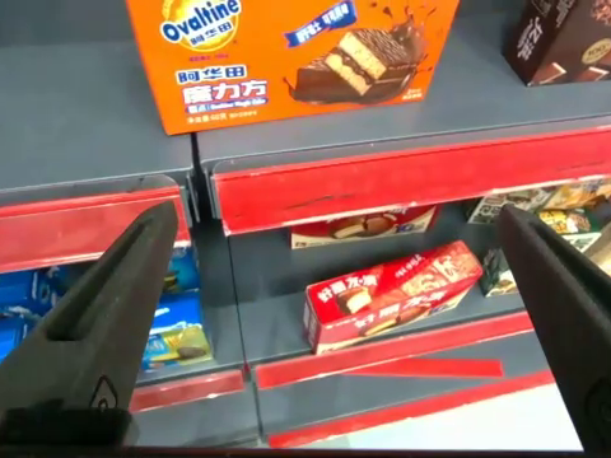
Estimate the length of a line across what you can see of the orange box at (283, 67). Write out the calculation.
Actual size ~ 17.3 cm
Edges: (144, 67), (434, 67)
Size in pixels = 434 - 144 = 290 px
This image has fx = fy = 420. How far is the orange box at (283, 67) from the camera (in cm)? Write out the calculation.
Distance from the camera = focal length * actual size / size in pixels = 420 * 17.3 / 290 = 25.1 cm
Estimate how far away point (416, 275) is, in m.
0.56
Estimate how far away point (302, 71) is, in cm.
24.3
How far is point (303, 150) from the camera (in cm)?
25.8
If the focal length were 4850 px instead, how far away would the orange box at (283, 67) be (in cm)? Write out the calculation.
Distance from the camera = focal length * actual size / size in pixels = 4850 * 17.3 / 290 = 289.3 cm
